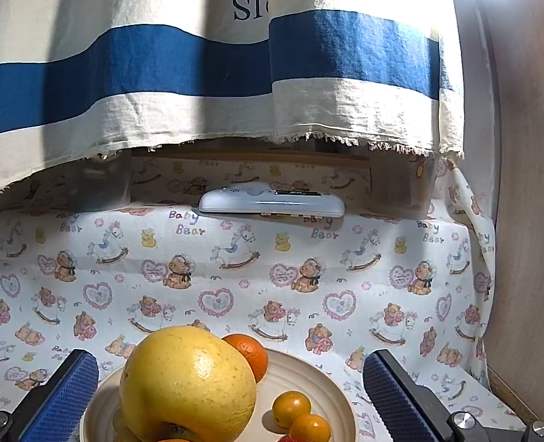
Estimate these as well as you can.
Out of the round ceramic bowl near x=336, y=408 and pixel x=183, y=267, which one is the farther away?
Pixel x=183, y=267 is further.
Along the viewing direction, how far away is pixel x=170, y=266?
It's 0.30 meters away.
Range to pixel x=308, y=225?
Estimated at 0.31 meters.
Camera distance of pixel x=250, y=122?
0.34 meters or so.
